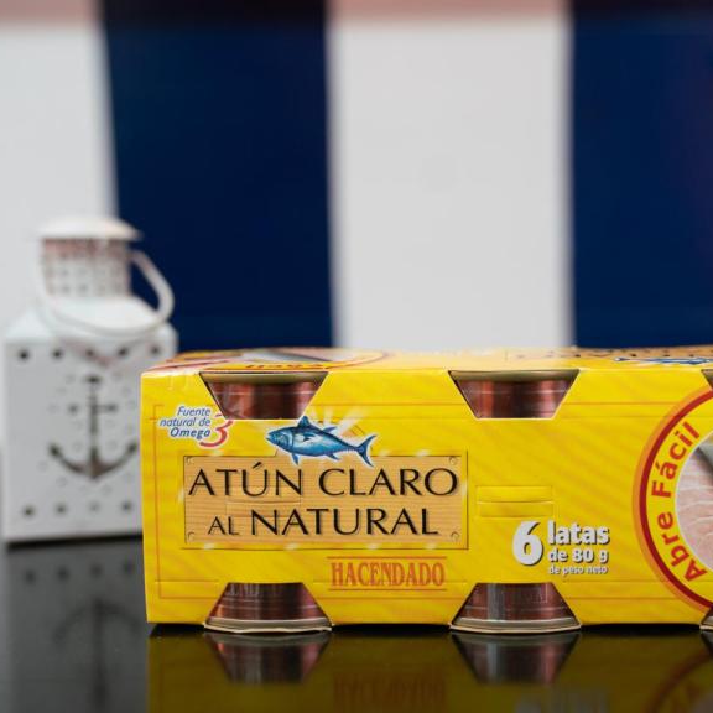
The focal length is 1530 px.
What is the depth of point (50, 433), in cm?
50.6
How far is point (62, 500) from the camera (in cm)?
51.4
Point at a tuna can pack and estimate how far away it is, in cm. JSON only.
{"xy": [521, 489], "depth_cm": 41.3}
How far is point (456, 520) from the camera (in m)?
0.414
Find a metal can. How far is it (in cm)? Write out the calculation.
Position in the image: (515, 393)
Opposite edges: (461, 393), (568, 390)
Size in pixels = sqrt((568 - 461)^2 + (393 - 390)^2) = 107 px
Real size ≈ 2.9 cm
Depth = focal length * real size / size in pixels = 1530 * 2.9 / 107 = 41.5 cm
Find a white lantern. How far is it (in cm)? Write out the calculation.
Position in the image: (79, 386)
Opposite edges: (57, 536), (103, 218)
Size in pixels = sqrt((103 - 57)^2 + (536 - 218)^2) = 321 px
Real size ≈ 10.7 cm
Depth = focal length * real size / size in pixels = 1530 * 10.7 / 321 = 51.0 cm
